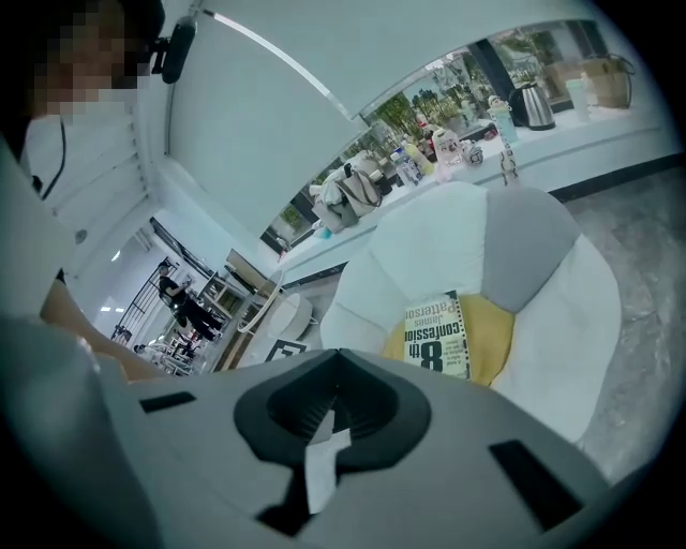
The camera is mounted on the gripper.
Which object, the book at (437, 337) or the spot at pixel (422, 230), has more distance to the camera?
I think the spot at pixel (422, 230).

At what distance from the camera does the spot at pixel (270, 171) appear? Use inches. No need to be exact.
Close to 43 in.

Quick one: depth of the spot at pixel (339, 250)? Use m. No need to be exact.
About 1.25 m.

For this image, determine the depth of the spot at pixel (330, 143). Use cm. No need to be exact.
The camera is 83 cm from the spot at pixel (330, 143).

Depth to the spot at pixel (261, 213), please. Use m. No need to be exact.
1.47 m from the camera.

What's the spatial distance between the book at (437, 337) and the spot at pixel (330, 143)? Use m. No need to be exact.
About 1.10 m apart.

